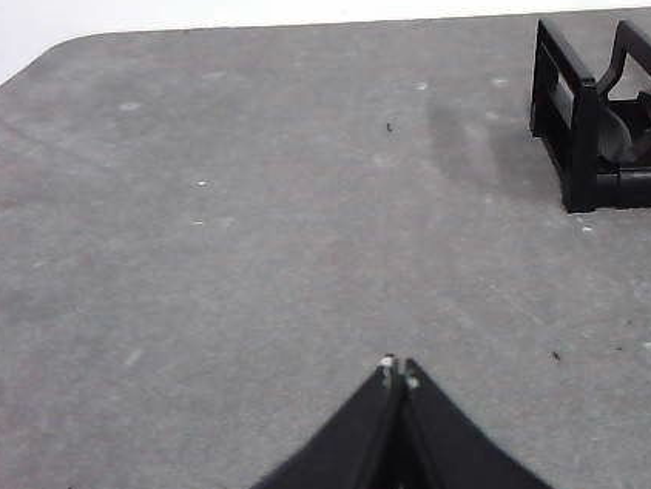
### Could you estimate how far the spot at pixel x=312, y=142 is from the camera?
approximately 19.8 inches

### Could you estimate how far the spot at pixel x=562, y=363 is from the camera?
approximately 11.5 inches

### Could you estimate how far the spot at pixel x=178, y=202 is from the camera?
approximately 17.4 inches

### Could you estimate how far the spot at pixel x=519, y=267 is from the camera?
approximately 13.9 inches

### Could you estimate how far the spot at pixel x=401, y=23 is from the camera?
approximately 28.8 inches

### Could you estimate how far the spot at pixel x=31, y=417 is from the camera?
approximately 11.8 inches

